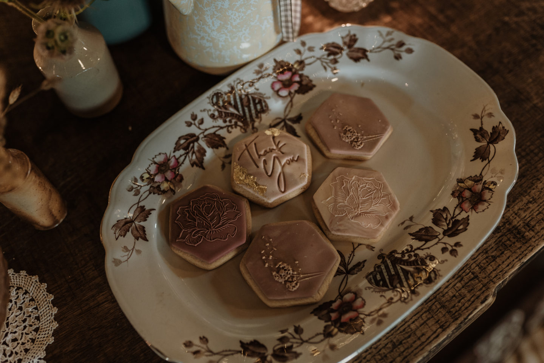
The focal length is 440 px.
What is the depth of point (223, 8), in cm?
30.7
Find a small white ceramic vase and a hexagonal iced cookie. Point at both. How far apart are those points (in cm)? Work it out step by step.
Small white ceramic vase: pixel (84, 74), depth ≈ 31.2 cm
Hexagonal iced cookie: pixel (290, 264), depth ≈ 29.7 cm
Difference across the image ≈ 19.7 cm
Depth difference = 31.2 − 29.7 = 1.5 cm
Distance = √(difference across the image² + depth difference²) = √(19.7² + 1.5²) = 19.8 cm
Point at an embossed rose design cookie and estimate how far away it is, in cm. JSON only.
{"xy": [354, 205], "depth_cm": 31.5}
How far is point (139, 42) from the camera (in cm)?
39.8
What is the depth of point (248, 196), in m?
0.328
